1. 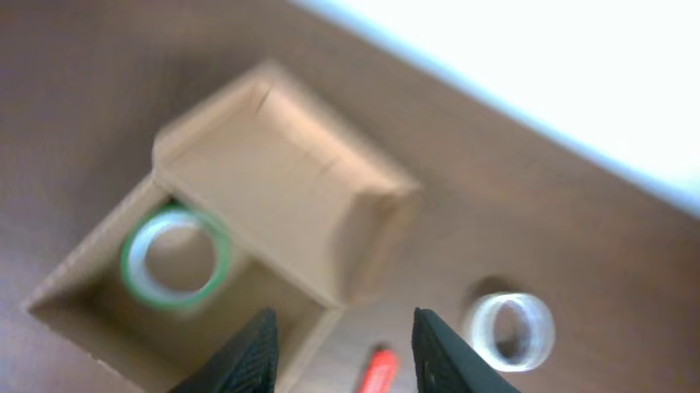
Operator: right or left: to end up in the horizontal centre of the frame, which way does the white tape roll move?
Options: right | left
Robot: left
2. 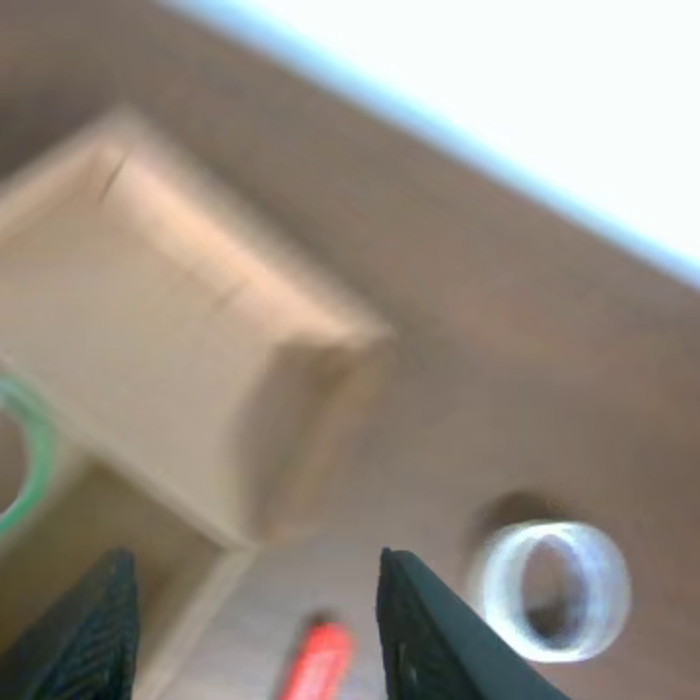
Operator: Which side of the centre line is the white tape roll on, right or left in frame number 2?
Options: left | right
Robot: right
